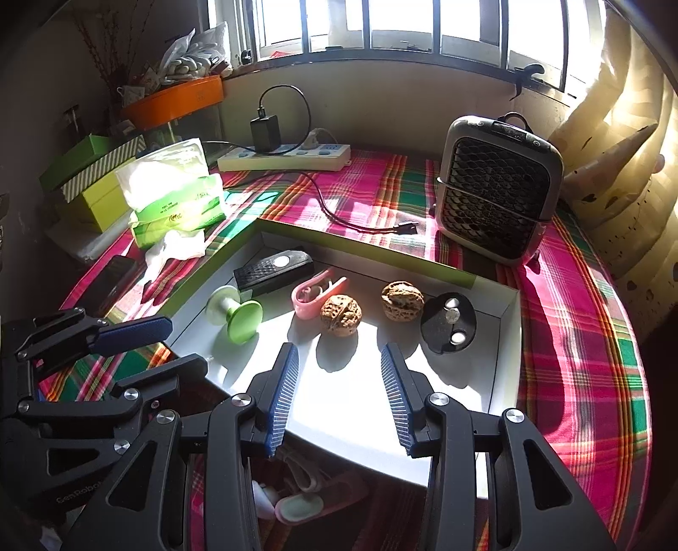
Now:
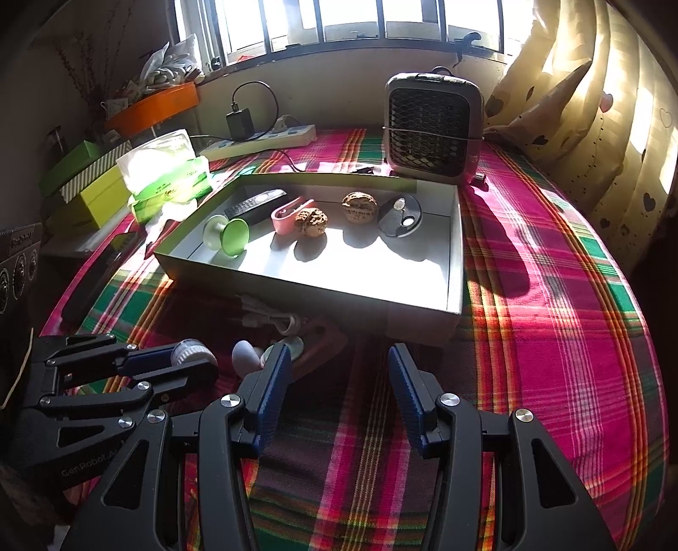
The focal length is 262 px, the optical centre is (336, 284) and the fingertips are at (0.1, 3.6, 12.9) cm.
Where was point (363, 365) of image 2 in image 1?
[380, 510]
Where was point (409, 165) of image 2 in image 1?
[463, 234]
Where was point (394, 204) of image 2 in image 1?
[445, 306]
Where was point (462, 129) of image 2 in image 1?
[534, 206]
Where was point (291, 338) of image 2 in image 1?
[311, 495]
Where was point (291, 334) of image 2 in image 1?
[311, 492]
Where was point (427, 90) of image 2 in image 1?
[503, 148]
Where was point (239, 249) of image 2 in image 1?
[250, 332]
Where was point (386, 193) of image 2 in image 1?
[435, 283]
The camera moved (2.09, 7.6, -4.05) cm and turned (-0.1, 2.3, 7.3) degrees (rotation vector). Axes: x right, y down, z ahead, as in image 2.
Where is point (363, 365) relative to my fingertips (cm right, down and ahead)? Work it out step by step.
Match in image 1: (380, 510)
Lens distortion: too large to triangulate
Depth by eye ≈ 14.5 cm
Right of the camera ≈ 1.5 cm
Down from the camera ≈ 4.7 cm
From the fingertips = (right, down, depth) - fingertips = (1.5, 4.7, 14.5) - (0.1, 3.6, 12.9) = (1.4, 1.1, 1.6) cm
Between the fingers? maybe
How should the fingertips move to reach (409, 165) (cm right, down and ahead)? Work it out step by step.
Match in image 1: (463, 234)
Lens distortion: too large to triangulate
Depth by eye ≈ 27.7 cm
Right of the camera ≈ 8.7 cm
Down from the camera ≈ -14.1 cm
From the fingertips = (right, down, depth) - fingertips = (8.7, -14.1, 27.7) - (0.1, 3.6, 12.9) = (8.6, -17.7, 14.8) cm
Between the fingers? no
